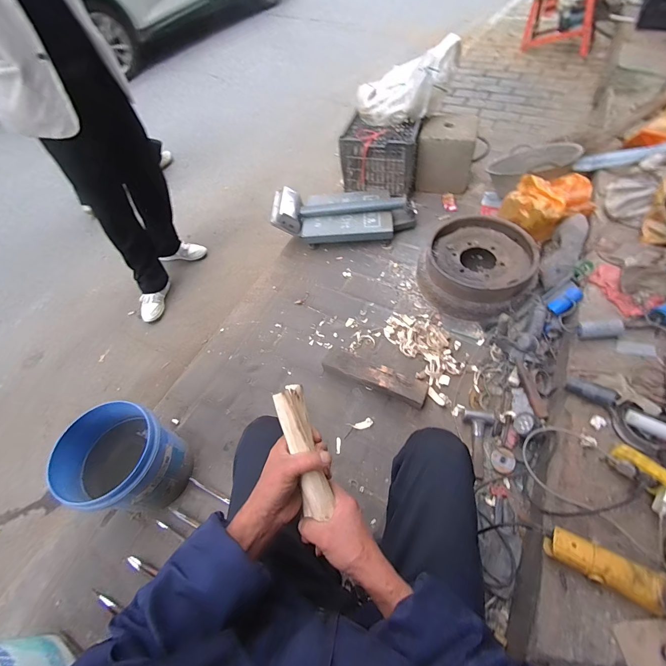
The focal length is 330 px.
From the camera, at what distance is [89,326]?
1815mm

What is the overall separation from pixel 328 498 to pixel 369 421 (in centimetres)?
63.9

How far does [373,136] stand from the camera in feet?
5.310

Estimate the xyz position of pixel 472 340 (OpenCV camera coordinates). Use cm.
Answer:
(52.1, 2.9, 122.6)

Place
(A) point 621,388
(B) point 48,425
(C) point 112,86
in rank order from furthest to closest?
(B) point 48,425, (C) point 112,86, (A) point 621,388

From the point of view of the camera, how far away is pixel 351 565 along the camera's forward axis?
1.365 ft

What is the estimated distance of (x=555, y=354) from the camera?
1132 millimetres

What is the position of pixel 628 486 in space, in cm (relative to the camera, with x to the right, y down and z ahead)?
(70.4, 36.4, 77.7)

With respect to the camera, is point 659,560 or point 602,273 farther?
point 602,273

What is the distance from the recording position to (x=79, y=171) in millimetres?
1380

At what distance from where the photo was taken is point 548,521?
780mm

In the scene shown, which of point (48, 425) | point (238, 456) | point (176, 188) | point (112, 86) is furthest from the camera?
point (176, 188)

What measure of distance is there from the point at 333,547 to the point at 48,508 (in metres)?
1.514

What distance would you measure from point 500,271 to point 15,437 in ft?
7.208

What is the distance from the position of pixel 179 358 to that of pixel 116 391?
31.4 cm

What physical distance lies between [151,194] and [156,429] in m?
1.251

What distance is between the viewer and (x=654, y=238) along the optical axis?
1.150 meters

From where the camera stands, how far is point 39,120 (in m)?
1.149

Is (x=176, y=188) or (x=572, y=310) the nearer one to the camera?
(x=572, y=310)

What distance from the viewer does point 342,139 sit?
1.567m

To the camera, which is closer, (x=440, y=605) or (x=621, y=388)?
(x=440, y=605)

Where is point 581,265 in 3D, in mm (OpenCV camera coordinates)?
(881, -240, 1157)

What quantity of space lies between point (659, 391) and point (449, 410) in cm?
53.6
